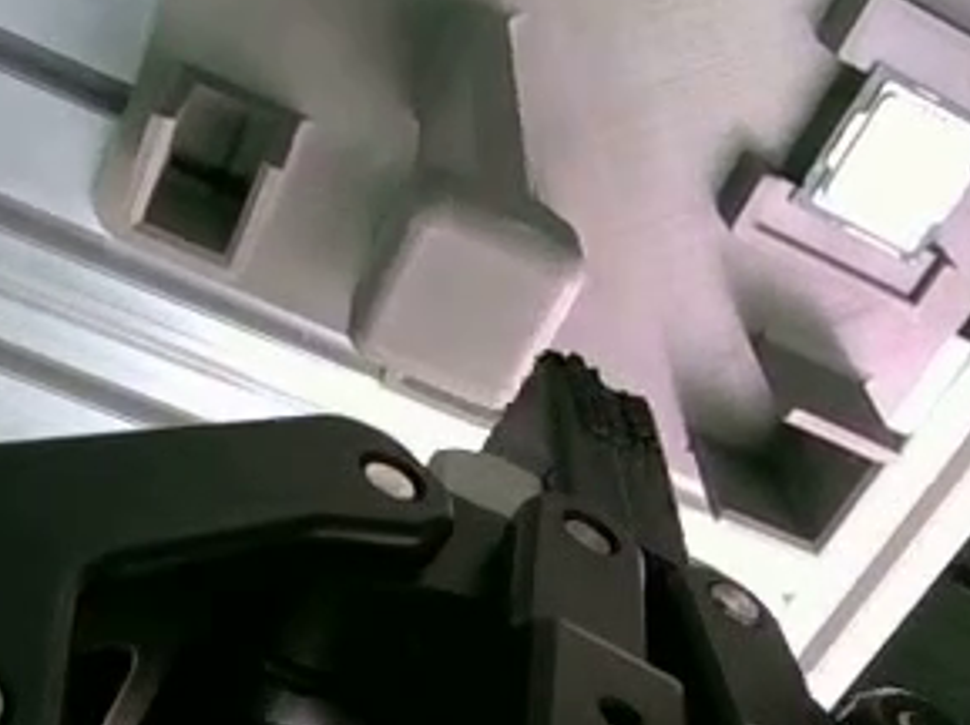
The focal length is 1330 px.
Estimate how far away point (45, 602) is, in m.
0.09
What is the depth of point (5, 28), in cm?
31.5
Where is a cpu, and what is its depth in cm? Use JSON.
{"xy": [901, 166], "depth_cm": 31.8}
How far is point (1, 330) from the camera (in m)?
0.36
